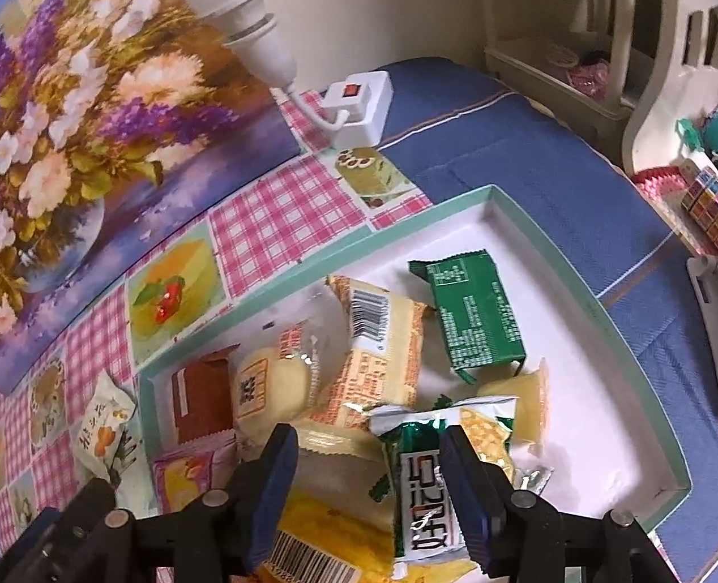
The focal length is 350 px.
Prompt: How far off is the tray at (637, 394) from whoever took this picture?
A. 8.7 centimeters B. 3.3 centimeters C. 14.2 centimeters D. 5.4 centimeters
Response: C

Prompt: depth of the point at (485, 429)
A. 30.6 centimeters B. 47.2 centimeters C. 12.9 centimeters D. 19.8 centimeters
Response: C

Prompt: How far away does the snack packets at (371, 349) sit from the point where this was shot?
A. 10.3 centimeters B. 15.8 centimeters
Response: B

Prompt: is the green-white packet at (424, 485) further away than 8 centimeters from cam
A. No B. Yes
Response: B

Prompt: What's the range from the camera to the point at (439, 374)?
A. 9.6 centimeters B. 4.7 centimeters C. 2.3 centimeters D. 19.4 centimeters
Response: D

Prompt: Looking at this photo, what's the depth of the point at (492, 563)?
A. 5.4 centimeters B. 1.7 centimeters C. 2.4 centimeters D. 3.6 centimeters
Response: A

